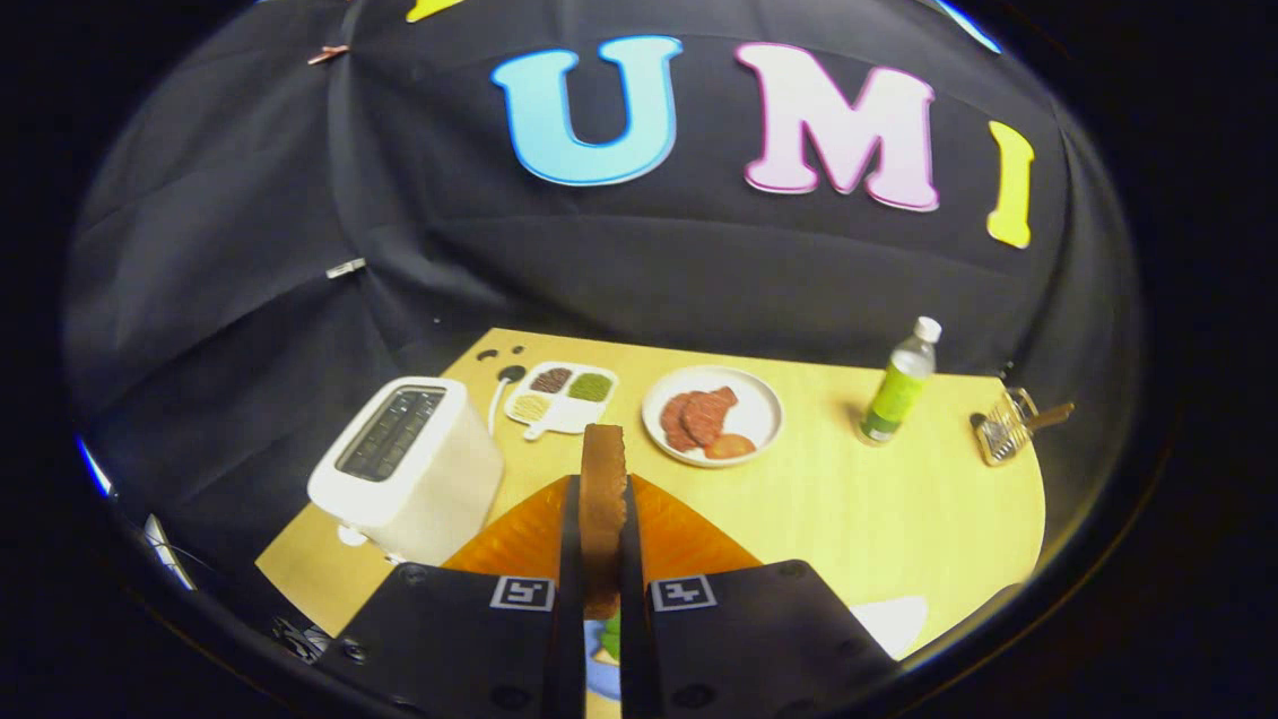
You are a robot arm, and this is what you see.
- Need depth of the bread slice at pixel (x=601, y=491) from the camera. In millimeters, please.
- 107 millimeters
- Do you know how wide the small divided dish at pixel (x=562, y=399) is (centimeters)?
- 17.5 centimeters
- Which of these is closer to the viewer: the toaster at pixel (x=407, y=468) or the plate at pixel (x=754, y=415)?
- The toaster
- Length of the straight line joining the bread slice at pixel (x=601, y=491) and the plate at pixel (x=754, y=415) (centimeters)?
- 47.1 centimeters
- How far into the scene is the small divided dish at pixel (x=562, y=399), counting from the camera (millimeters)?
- 567 millimeters
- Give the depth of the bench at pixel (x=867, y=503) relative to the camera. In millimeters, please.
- 338 millimeters
